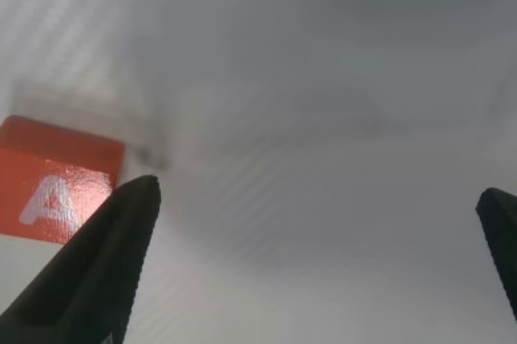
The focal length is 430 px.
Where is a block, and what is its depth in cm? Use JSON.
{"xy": [53, 165], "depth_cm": 10.6}
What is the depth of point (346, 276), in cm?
16.9
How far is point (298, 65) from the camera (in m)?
0.114
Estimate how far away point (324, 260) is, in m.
0.162
